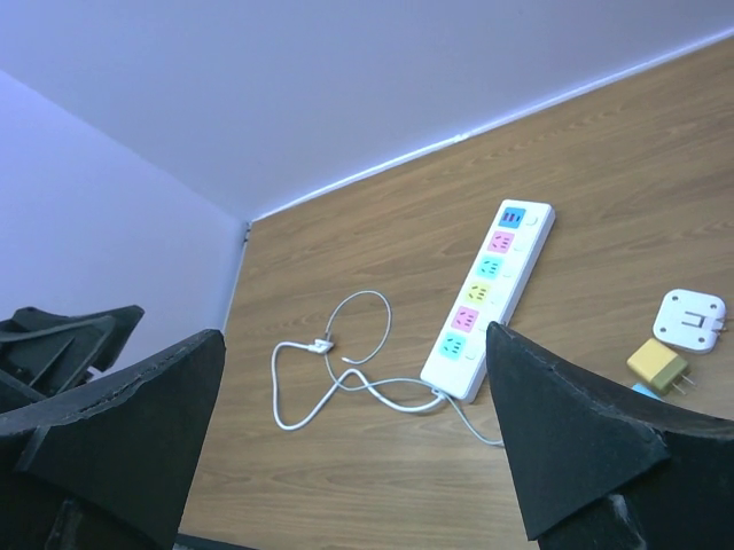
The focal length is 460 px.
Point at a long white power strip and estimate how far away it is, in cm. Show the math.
Location: (493, 287)
Edge pixels: (445, 391), (534, 202)
Size in pixels = sqrt((534 - 445)**2 + (391 - 202)**2) = 209 px
Actual size ~ 29.6 cm
Depth = focal length * actual size / size in pixels = 460 * 29.6 / 209 = 65.1 cm
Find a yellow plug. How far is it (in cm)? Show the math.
Location: (656, 363)
Edge pixels: (649, 384), (678, 355)
Size in pixels = sqrt((678 - 649)**2 + (384 - 355)**2) = 41 px
Actual size ~ 4.2 cm
Depth = focal length * actual size / size in pixels = 460 * 4.2 / 41 = 47.1 cm
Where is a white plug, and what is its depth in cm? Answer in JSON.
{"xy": [689, 321], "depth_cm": 48.6}
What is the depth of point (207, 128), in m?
0.916
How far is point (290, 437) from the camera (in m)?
0.761
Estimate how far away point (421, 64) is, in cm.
73.6
